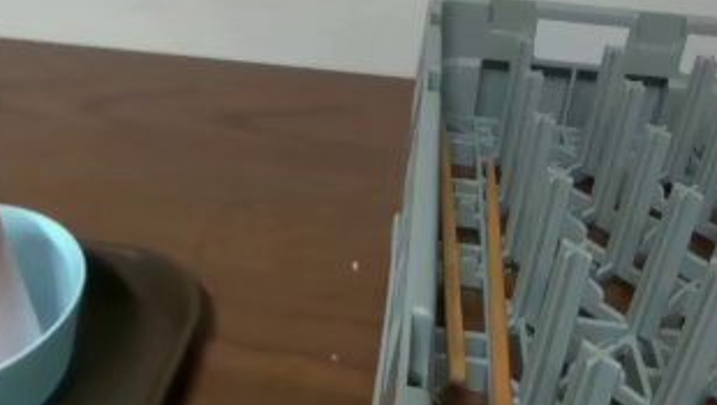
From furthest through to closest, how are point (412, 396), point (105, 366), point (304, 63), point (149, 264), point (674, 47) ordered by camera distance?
point (304, 63)
point (674, 47)
point (149, 264)
point (105, 366)
point (412, 396)

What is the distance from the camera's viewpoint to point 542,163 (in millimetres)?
365

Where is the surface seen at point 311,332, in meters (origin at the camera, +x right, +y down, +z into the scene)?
(-0.023, 0.061, 0.355)

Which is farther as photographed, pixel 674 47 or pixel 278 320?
pixel 674 47

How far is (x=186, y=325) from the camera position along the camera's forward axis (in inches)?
13.55

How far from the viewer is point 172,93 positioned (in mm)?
562

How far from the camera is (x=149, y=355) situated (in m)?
0.33

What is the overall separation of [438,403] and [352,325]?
0.226 ft

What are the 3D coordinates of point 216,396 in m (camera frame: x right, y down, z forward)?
(-0.060, 0.082, 0.317)

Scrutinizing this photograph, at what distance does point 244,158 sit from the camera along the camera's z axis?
0.49 m

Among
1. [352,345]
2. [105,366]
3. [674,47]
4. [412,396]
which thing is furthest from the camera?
[674,47]

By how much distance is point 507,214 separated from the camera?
438mm

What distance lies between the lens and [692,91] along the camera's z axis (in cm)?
47.1

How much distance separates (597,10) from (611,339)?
234mm

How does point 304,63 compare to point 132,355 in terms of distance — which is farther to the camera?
point 304,63

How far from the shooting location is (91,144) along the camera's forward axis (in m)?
0.49

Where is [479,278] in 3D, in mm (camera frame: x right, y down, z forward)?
(59, 37, 373)

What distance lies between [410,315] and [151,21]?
0.48m

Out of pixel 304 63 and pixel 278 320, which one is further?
pixel 304 63

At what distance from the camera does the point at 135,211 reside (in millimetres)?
427

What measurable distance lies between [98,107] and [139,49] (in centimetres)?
11.2

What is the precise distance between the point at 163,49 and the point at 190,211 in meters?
0.25

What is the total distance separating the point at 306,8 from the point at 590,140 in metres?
0.25
